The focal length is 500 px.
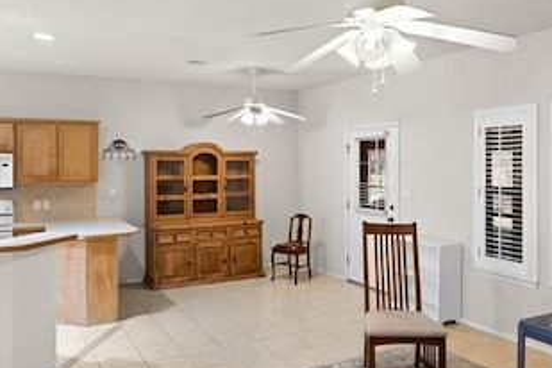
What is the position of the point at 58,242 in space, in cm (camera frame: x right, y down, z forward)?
(-166, 44, 384)

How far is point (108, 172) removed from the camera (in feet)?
21.8

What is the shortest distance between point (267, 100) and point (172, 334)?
13.5 ft

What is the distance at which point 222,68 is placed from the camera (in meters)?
5.95

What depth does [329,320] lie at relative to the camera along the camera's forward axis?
523 centimetres

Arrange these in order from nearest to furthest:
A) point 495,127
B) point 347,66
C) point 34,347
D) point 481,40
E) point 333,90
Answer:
point 481,40, point 34,347, point 495,127, point 347,66, point 333,90

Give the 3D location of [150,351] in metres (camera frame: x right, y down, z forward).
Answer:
(-1.08, 1.43, 4.39)

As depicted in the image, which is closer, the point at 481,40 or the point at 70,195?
the point at 481,40

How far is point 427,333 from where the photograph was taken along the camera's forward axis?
3601mm

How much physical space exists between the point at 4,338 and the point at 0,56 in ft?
10.5

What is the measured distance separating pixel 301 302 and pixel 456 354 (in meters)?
1.95

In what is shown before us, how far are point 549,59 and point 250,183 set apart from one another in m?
4.14

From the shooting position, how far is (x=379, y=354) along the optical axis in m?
4.37

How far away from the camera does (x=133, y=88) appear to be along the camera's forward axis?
675 cm

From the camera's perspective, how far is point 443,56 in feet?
17.4

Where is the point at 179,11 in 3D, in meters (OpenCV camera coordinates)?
(-0.73, -1.31, 3.79)

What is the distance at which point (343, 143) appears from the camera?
22.8ft

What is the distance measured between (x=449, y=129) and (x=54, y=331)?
414 centimetres

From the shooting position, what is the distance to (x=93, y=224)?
593cm

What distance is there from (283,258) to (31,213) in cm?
370

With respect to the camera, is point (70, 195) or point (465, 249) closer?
point (465, 249)

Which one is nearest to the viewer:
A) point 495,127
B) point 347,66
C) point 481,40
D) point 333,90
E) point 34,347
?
point 481,40
